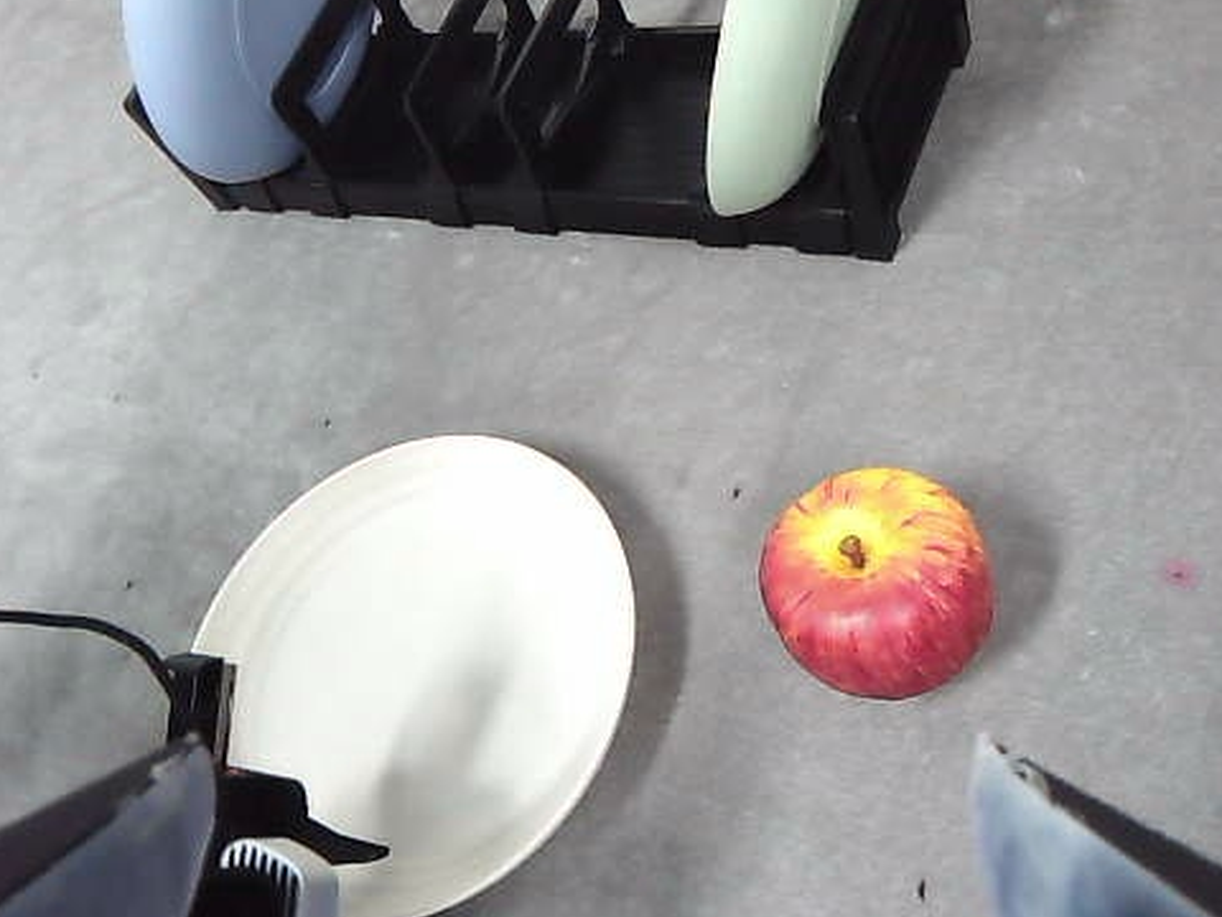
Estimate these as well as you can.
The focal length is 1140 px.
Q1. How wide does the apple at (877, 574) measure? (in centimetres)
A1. Close to 6.8 centimetres.

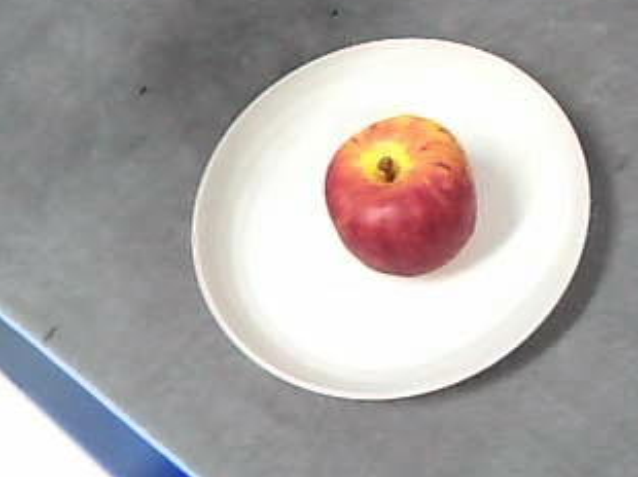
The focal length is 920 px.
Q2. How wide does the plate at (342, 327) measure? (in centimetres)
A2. Close to 20.0 centimetres.

